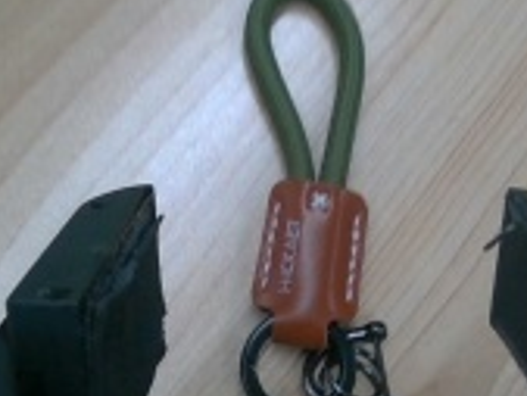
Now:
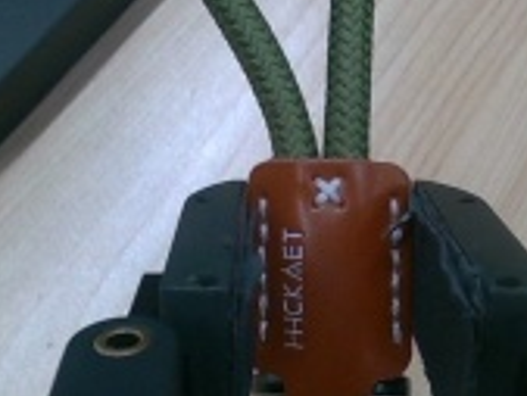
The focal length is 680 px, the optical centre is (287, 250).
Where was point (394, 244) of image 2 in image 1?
moved
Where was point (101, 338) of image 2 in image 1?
on the gripper
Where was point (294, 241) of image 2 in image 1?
moved
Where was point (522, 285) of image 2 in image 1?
on the gripper
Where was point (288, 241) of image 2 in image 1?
moved
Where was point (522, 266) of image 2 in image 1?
on the gripper
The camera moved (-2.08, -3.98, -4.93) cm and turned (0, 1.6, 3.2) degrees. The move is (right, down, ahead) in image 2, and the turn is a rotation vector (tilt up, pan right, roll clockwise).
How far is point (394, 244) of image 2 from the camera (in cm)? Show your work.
Match in image 1: it moved, so can't triangulate
Estimated depth ≈ 9.8 cm
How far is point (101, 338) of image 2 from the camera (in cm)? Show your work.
Match in image 1: it moves with the camera, so can't triangulate
Estimated depth ≈ 7.6 cm
